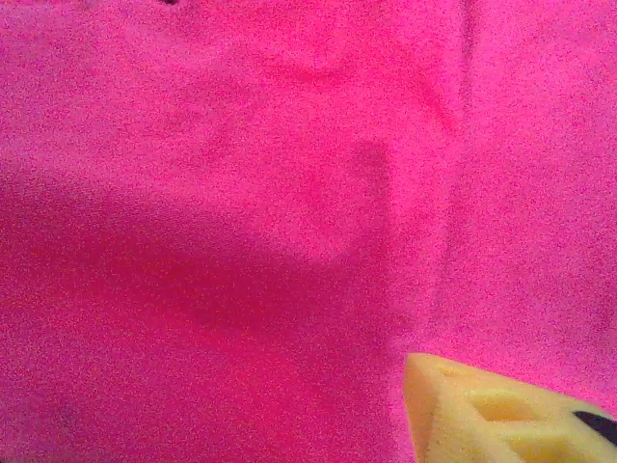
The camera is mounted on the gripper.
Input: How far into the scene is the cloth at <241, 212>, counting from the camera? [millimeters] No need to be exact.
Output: 161 millimetres from the camera.
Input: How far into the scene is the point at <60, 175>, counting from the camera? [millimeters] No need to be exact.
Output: 163 millimetres from the camera.
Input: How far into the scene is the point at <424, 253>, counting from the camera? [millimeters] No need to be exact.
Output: 152 millimetres from the camera.
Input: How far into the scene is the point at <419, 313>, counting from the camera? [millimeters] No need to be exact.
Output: 151 millimetres from the camera.
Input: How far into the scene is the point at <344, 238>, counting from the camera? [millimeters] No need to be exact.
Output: 154 millimetres from the camera.
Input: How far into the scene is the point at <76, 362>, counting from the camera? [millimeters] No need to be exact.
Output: 161 millimetres from the camera.
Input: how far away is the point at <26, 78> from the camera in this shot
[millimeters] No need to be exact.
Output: That's 179 millimetres.
